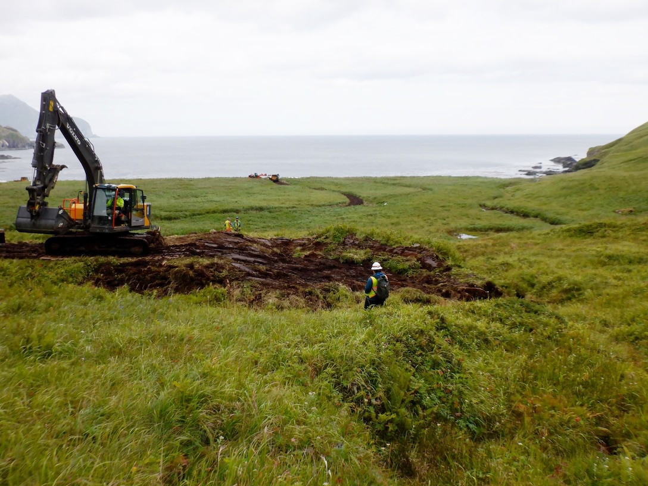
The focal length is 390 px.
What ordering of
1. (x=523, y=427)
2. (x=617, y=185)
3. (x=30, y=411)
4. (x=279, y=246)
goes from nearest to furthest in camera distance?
(x=30, y=411)
(x=523, y=427)
(x=279, y=246)
(x=617, y=185)

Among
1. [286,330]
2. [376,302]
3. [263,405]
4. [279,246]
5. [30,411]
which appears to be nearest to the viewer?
[30,411]

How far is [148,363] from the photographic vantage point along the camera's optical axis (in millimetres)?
6223

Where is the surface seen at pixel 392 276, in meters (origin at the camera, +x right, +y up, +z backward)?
(3.19, -1.56, -18.05)

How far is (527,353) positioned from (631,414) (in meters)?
2.53

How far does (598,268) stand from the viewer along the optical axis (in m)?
19.0

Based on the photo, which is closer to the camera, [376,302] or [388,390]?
[388,390]

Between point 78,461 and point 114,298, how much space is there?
794 centimetres

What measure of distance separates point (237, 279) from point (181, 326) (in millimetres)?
6229

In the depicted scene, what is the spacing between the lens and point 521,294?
55.0 ft

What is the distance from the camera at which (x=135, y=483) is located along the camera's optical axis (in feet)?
12.5

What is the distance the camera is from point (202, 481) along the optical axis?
414 centimetres

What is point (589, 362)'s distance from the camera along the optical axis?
9.30 meters

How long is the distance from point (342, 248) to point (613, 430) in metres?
15.4

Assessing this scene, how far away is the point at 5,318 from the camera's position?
811cm

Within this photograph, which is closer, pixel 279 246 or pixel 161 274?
pixel 161 274

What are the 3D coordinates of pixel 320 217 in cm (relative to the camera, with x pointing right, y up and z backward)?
(-35, 281, -4209)

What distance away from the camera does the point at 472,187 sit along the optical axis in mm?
66875

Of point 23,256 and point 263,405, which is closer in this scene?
point 263,405

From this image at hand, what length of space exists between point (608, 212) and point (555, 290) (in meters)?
26.5

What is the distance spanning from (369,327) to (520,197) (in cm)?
4945

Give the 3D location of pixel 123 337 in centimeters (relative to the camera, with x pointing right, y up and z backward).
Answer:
(-374, -178, -726)

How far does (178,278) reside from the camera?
1373 centimetres
